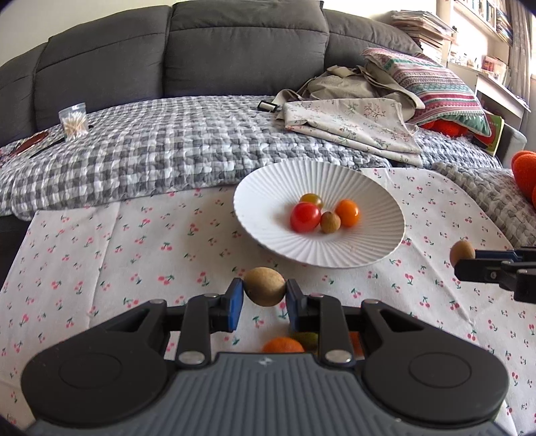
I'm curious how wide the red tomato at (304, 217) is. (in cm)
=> 3.7 cm
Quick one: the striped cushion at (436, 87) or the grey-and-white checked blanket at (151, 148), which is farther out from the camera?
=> The striped cushion
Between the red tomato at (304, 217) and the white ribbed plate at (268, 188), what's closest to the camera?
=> The red tomato
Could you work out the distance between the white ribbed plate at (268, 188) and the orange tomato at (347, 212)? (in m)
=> 0.112 m
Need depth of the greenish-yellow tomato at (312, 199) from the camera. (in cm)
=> 32.4 cm
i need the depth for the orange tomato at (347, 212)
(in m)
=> 0.302 m
